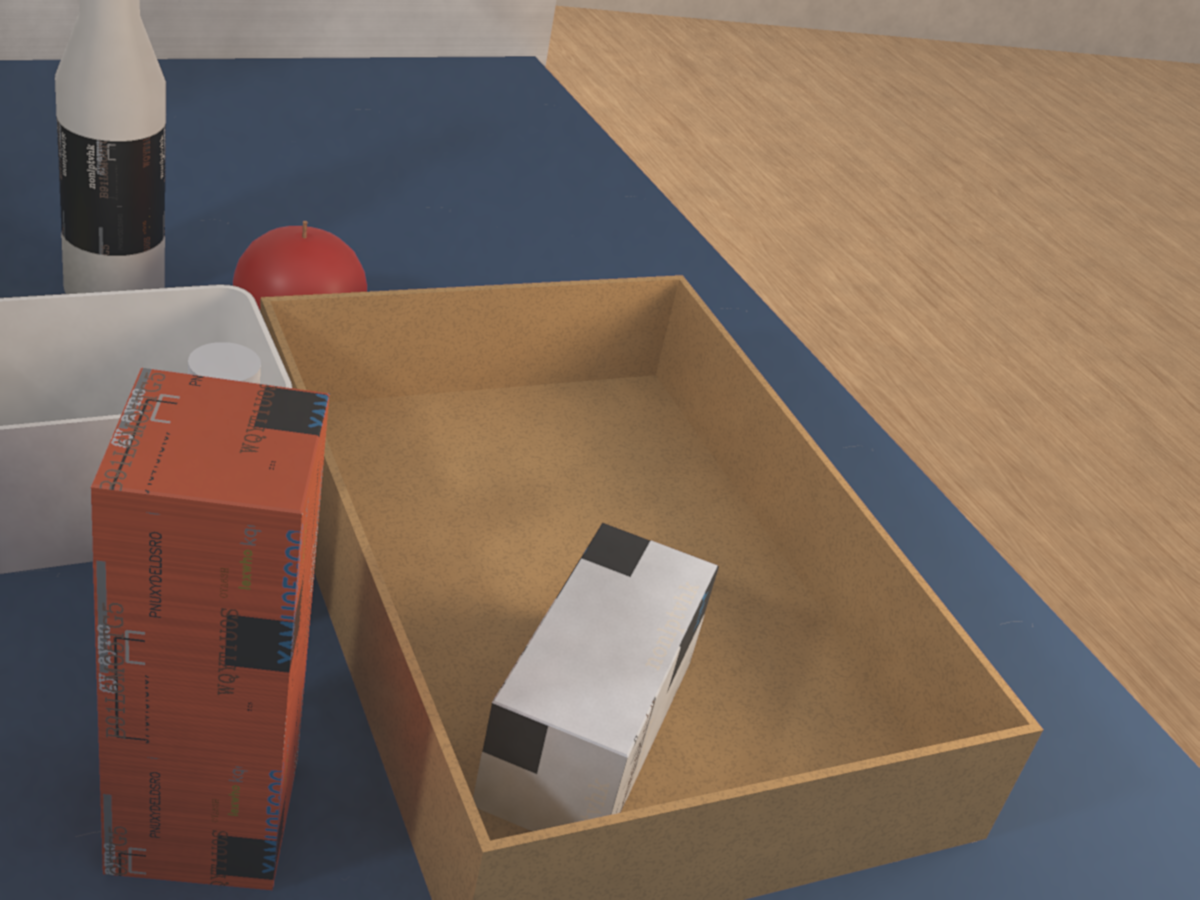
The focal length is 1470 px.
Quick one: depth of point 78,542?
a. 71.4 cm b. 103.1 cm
a
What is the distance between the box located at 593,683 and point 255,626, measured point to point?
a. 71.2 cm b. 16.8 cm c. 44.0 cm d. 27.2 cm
b
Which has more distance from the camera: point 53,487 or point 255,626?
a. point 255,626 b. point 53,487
b
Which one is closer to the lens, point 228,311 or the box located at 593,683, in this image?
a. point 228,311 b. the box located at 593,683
b
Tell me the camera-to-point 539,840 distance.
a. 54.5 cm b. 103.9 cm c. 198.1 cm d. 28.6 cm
a
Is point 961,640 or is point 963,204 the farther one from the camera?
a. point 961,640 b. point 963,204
b
